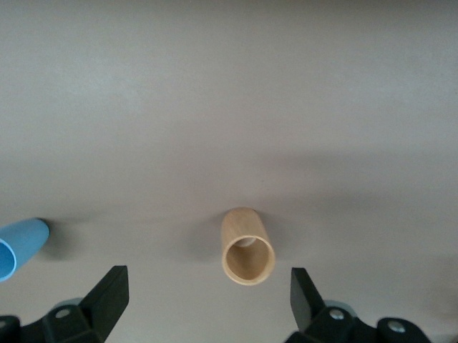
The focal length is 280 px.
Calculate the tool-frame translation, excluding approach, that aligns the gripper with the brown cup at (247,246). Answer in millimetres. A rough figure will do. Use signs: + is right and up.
45, -119

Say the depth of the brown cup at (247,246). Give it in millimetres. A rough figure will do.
516

